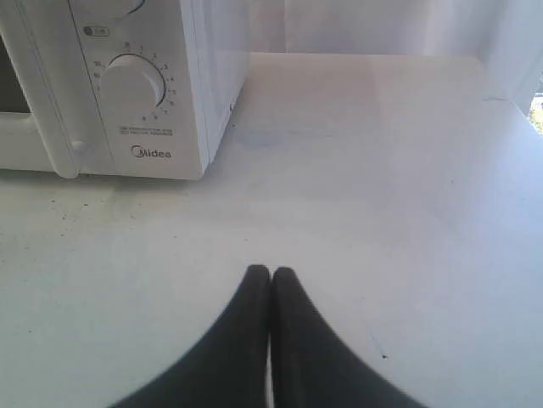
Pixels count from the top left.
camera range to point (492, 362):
25.7 cm
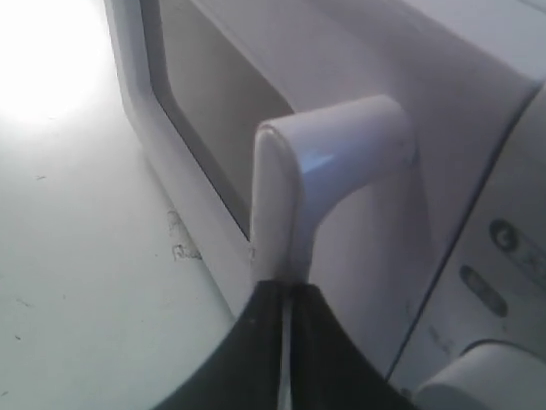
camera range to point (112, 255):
37.0 cm
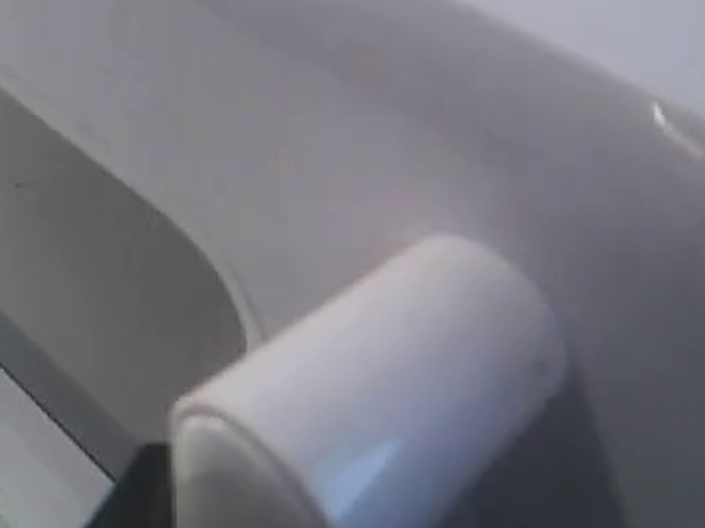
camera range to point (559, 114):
8.3 cm
